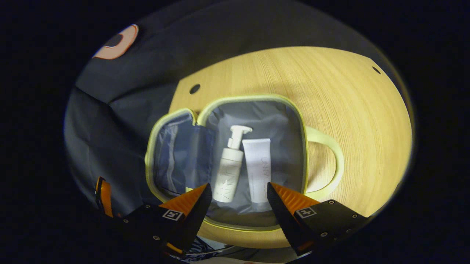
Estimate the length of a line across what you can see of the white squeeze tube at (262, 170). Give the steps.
Actual size ~ 5.3 cm
Edge pixels: (247, 171), (271, 170)
Apparent size = sqrt((271 - 247)**2 + (171 - 170)**2) = 24 px
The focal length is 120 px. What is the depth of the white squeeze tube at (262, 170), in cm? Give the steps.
Depth = focal length * actual size / apparent size = 120 * 5.3 / 24 = 26.5 cm
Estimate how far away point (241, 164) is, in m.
0.26
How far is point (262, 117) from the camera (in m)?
0.27
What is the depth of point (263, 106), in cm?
24.4
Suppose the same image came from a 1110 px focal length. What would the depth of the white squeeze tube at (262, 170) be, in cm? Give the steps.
Depth = focal length * actual size / apparent size = 1110 * 5.3 / 24 = 245.1 cm
